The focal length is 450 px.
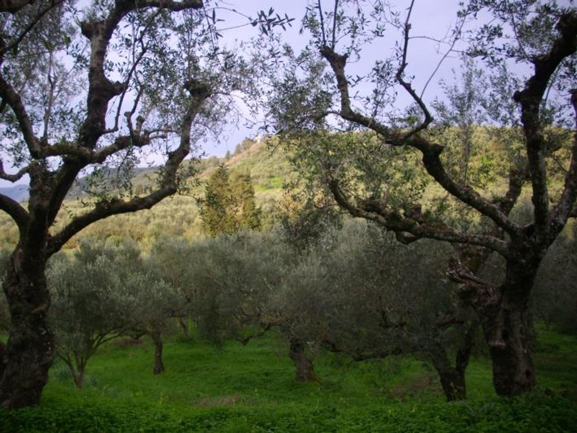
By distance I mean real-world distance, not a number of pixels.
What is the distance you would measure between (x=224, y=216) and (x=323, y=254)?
10860mm

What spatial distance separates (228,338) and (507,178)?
17.1 metres

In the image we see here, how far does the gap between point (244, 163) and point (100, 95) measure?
5756cm

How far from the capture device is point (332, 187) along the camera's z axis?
27.7ft

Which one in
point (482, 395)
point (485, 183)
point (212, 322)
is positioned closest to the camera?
point (482, 395)

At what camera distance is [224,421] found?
936 centimetres

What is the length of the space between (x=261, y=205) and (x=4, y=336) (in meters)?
30.1

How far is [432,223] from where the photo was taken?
945 centimetres

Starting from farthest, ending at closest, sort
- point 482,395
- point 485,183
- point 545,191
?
point 485,183
point 482,395
point 545,191

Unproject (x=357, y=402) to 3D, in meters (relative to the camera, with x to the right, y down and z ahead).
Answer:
(2.58, 6.95, 16.86)

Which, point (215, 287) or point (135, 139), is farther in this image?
point (215, 287)

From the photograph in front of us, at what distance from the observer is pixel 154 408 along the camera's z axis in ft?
35.1

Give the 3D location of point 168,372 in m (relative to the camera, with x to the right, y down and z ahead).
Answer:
(-6.73, 8.78, 25.33)

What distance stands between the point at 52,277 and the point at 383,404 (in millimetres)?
17144

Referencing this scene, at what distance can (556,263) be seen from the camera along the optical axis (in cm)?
2311

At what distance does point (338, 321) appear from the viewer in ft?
53.7

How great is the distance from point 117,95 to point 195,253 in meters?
22.1

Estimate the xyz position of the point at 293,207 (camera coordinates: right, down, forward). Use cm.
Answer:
(12, -23, 1093)

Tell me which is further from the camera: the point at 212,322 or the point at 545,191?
the point at 212,322

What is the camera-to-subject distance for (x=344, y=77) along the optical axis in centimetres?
878

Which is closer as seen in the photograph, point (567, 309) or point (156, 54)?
point (156, 54)

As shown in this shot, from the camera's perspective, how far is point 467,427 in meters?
7.59

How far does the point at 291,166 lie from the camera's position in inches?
393
